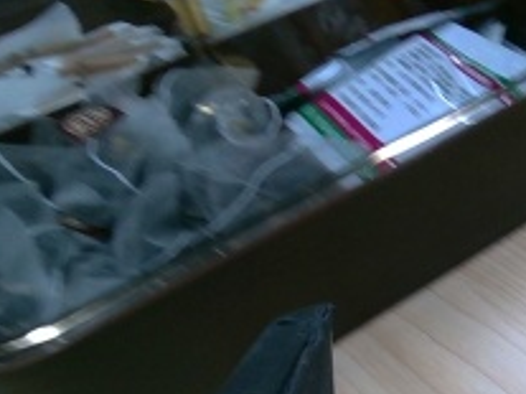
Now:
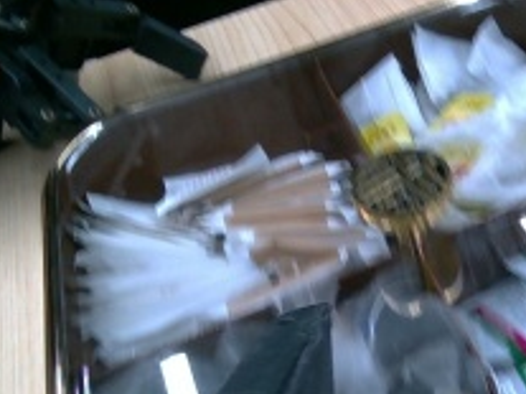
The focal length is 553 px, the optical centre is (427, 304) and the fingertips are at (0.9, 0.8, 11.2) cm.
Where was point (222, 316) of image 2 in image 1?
[31, 114]
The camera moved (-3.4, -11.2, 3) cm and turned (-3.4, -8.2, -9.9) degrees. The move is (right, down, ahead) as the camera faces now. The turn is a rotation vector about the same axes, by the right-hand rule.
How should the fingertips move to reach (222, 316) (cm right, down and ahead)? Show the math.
Match in image 1: (31, 114)
Lens distortion: small
With the camera's turn undone = (31, 114) rotated by (3.4, 8.2, 9.9) degrees = (170, 38)
Disparity in y = 38 - 316 = -278 px
Pixels from centre = 38 - 304 = -266 px
Depth = (focal length × move down - pixels from centre × move ahead) / disparity = (553 × (-11.2) - (-266) × 3) / (-278) = (-6193.6 - (-798)) / (-278) = -5395.6 / (-278) = 19.4 cm
Right of the camera = (x - centre x) × depth / focal length = (222 - 427) × 19.4 / 553 = -7.2 cm
Down from the camera = (y - centre y) × depth / focal length = (316 - 304) × 19.4 / 553 = 0.4 cm
Offset = (right, down, depth) - fingertips = (-7.2, 0.4, 19.4) - (0.9, 0.8, 11.2) = (-8.1, -0.4, 8.2) cm
Is that point where the fingertips would close? no
